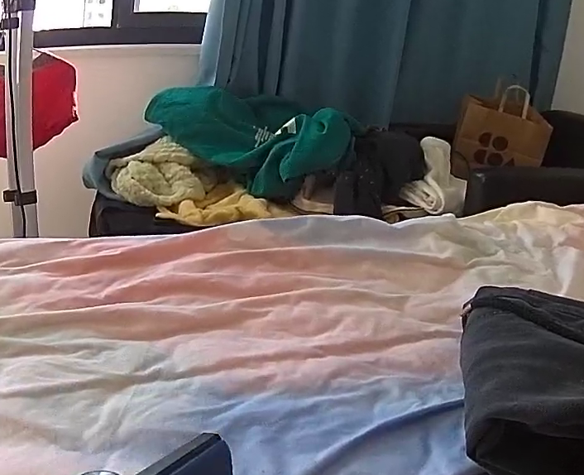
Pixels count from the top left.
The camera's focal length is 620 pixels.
Question: Estimate the distance between the camera and the surface at (208,146). (Unit: feet) Roughly is fine.
Answer: about 6 feet

Question: quick q: the surface at (243,254) under 2 feet from the cam? Return a boolean.
Answer: false

Question: Now find how far the surface at (251,79) is from the surface at (567,97). (Unit: feet) Roughly is fine.
Answer: about 4 feet

Question: Assess if the surface at (411,277) is at a larger distance from the camera than the surface at (35,420). Return a boolean.
Answer: true

Question: Depth estimate for the surface at (258,32), please. (Unit: feet) Roughly is fine.
Answer: about 6 feet

Question: Report the depth value at the surface at (251,79). (Unit: feet) Roughly is fine.
Answer: about 6 feet

Question: how far is the surface at (35,420) from the surface at (258,32) in real life
(Unit: feet) Roughly is fine.
Answer: about 5 feet

Question: camera to the surface at (567,97) distance pls
(Unit: feet) Roughly is fine.
Answer: about 7 feet

